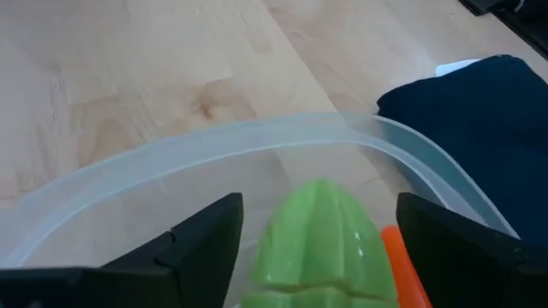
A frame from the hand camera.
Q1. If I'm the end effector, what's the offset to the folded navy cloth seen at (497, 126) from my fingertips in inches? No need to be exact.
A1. 4 inches to the right, 1 inch up, 3 inches forward

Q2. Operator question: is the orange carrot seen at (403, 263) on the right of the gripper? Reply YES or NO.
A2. YES

